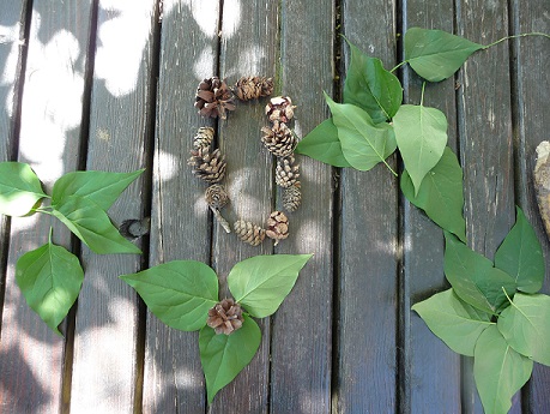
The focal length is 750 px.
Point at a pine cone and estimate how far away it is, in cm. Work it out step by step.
Pixel: (213, 97)
Endpoints: (204, 79), (224, 118)
Span in pixels = √((224 − 204)² + (118 − 79)²) = 44 px
Actual span ≈ 3.7 cm
Distance = focal length × actual span ÷ span in pixels = 750 × 3.7 ÷ 44 = 63.1 cm
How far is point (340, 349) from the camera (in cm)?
63.7
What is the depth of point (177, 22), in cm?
66.4
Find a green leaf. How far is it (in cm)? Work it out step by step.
Pixel: (177, 292)
Endpoints: (120, 276), (217, 301)
Span in pixels = √((217 − 120)² + (301 − 276)²) = 100 px
Actual span ≈ 8.2 cm
Distance = focal length × actual span ÷ span in pixels = 750 × 8.2 ÷ 100 = 61.5 cm
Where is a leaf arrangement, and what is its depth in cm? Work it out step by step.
Pixel: (200, 295)
Endpoints: (152, 312), (291, 288)
Span in pixels = √((291 − 152)² + (312 − 288)²) = 141 px
Actual span ≈ 11.6 cm
Distance = focal length × actual span ÷ span in pixels = 750 × 11.6 ÷ 141 = 61.7 cm
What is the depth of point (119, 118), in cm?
65.4
